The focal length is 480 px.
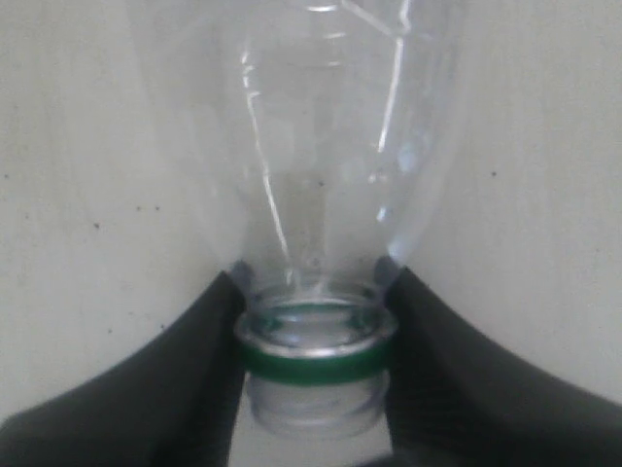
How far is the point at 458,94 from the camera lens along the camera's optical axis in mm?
129

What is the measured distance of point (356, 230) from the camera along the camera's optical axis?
132 millimetres

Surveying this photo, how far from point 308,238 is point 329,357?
43 millimetres

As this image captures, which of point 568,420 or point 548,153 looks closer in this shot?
point 568,420

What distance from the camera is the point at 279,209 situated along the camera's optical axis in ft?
0.433

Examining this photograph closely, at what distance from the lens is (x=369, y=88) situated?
0.128m

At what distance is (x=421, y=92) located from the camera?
0.423 feet

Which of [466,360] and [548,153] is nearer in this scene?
[466,360]

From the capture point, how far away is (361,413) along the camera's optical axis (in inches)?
4.21

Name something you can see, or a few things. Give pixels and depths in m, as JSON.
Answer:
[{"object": "bottle", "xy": [321, 175], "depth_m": 0.131}]

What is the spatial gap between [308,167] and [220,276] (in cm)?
3.8

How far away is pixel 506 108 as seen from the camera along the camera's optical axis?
128 millimetres

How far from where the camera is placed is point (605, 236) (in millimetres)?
129

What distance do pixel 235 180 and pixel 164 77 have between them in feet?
0.110

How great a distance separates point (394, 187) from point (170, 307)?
0.071m

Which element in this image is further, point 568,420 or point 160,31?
point 160,31

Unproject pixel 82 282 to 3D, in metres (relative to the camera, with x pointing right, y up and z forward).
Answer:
(-0.063, -0.020, 0.134)

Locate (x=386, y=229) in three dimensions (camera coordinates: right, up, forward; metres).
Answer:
(0.021, -0.005, 0.133)
